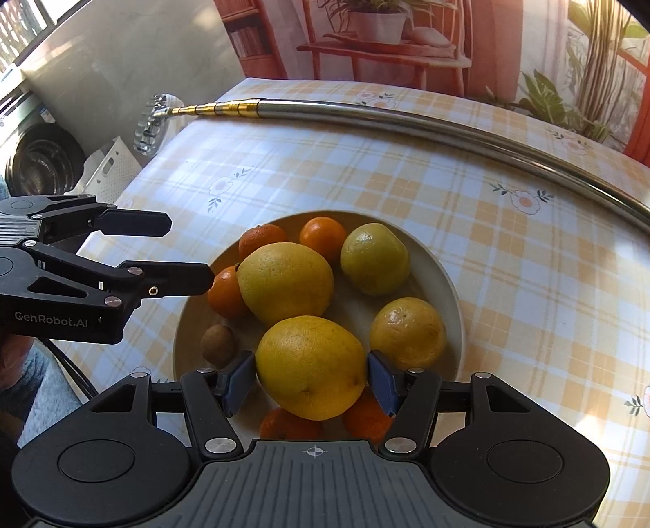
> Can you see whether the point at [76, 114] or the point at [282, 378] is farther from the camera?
the point at [76, 114]
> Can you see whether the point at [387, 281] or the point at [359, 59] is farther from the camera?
the point at [359, 59]
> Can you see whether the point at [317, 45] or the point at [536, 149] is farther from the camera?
the point at [317, 45]
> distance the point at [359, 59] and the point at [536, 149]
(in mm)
611 millimeters
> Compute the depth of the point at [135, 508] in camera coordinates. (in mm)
31 millimeters
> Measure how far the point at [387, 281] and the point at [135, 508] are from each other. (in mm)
173 millimeters
